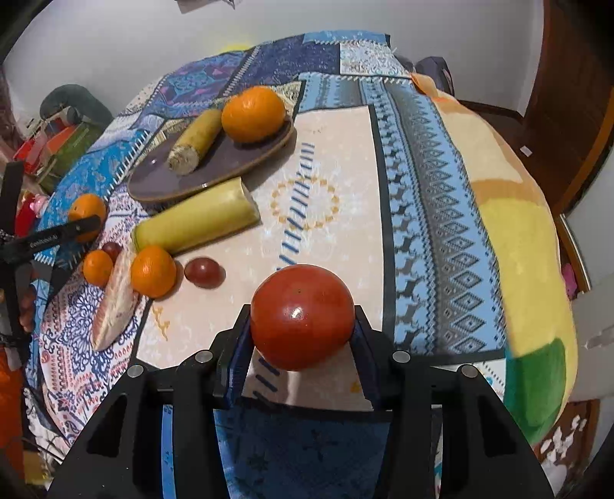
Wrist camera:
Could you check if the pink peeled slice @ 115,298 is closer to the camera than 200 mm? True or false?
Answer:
true
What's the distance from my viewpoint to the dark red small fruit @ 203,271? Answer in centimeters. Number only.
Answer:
14
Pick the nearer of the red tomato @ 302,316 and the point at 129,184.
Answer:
red tomato @ 302,316
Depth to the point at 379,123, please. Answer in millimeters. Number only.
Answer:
212
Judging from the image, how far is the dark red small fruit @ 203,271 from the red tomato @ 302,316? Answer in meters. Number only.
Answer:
0.08
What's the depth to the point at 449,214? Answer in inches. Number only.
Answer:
6
